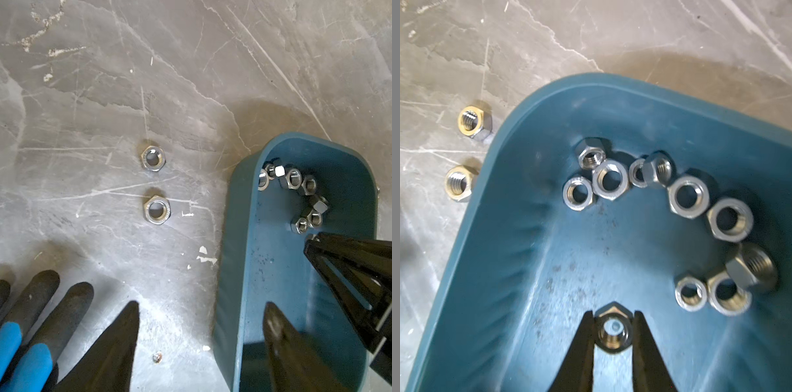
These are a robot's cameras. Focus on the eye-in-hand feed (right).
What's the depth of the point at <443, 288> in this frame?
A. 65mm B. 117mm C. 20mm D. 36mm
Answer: B
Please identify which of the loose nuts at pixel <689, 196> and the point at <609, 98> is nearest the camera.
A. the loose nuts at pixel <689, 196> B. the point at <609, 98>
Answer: B
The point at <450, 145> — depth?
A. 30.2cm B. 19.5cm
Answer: B
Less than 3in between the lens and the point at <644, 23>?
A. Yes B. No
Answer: B
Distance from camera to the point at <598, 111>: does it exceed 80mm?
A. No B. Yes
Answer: B
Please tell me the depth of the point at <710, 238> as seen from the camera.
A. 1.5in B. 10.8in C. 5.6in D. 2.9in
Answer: C
